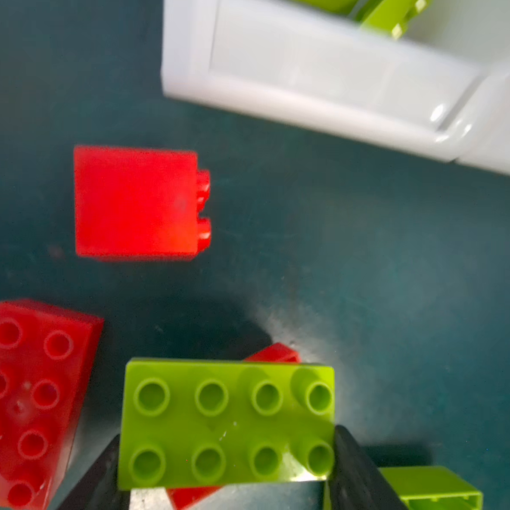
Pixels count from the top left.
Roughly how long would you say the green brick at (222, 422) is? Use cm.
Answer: 6.2
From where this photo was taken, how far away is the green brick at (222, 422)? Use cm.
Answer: 8.2
